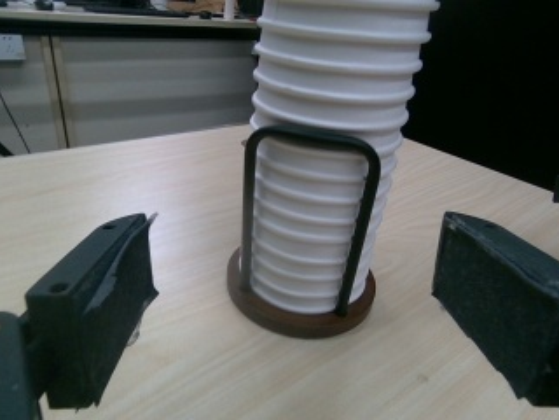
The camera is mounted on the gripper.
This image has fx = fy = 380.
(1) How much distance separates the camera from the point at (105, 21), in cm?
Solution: 106.1 centimeters.
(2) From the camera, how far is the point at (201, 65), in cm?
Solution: 172.3 centimeters.
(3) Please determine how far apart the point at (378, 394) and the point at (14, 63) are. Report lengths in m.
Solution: 1.550 meters.
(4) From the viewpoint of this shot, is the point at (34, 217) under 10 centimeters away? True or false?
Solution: False.
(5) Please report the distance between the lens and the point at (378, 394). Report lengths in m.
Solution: 0.210 meters.
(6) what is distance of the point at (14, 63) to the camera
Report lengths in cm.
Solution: 125.3 centimeters.
